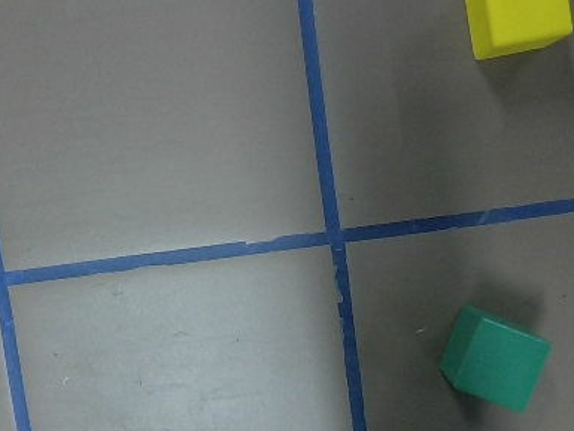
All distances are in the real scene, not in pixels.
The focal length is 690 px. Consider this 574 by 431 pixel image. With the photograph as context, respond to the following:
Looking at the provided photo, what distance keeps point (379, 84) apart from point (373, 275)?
132 millimetres

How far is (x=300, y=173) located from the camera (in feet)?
1.579

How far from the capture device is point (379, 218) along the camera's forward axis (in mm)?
483

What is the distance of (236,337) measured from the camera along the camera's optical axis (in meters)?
0.488

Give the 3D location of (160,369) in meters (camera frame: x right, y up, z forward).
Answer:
(-0.091, -0.110, 0.490)

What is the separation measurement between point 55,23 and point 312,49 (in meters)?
0.176

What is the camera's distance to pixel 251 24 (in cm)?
47.5

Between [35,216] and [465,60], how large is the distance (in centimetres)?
31.7

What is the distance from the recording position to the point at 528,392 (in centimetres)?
44.6

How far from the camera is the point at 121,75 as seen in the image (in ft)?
1.570

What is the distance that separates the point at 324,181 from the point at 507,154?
0.420ft

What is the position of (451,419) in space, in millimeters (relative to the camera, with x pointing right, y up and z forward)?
(118, -147, 491)

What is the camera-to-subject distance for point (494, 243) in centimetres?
48.3

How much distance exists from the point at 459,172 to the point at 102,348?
28.2 cm

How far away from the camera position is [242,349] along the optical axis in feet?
1.604

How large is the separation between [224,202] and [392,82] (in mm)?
142

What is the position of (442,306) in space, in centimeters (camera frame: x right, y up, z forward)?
(11.0, -6.4, 48.6)

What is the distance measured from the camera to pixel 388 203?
1.581 feet
